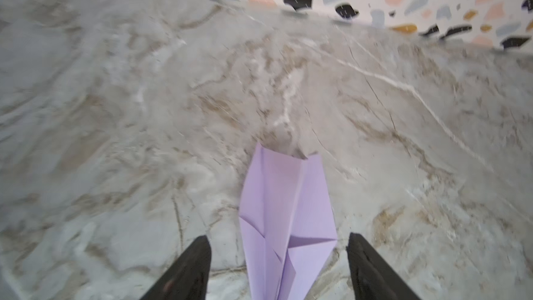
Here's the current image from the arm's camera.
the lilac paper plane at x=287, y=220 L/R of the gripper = right
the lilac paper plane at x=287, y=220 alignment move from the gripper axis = 11 mm right, then 117 mm down
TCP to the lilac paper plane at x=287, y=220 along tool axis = 120 mm
